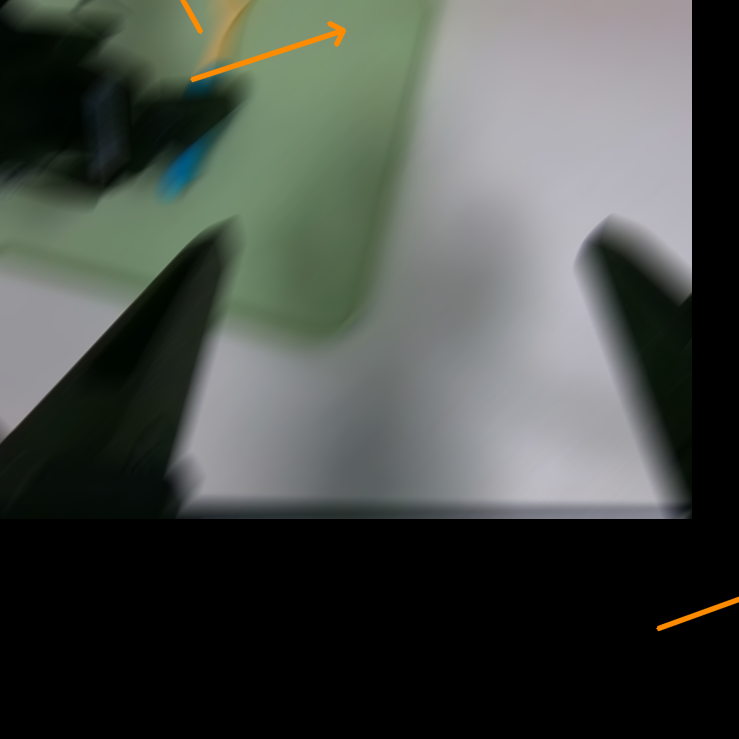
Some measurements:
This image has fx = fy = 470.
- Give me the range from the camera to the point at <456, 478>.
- About 0.223 m from the camera.
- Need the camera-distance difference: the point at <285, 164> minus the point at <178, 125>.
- Roughly 0.047 m farther from the camera.
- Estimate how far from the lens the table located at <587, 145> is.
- 0.238 m or so.
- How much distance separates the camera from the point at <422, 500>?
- 0.224 m.
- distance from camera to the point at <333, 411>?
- Its depth is about 0.242 m.
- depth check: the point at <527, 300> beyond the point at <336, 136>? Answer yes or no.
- No.
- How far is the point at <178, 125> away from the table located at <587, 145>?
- I'd say 0.206 m.
